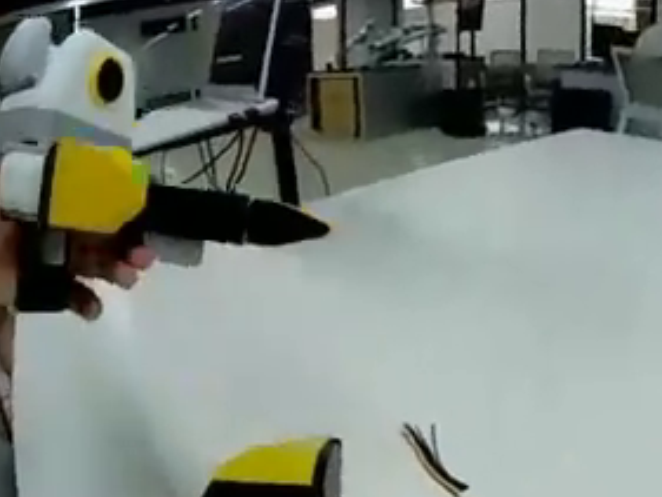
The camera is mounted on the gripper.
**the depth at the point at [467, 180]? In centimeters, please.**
75.1 centimeters

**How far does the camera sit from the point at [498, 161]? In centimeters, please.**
84.1 centimeters

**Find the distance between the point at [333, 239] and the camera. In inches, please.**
23.4 inches

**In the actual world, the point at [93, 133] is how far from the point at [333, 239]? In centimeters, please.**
38.1 centimeters

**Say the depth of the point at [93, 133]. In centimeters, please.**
24.0 centimeters

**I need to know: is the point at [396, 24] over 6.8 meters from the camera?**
no

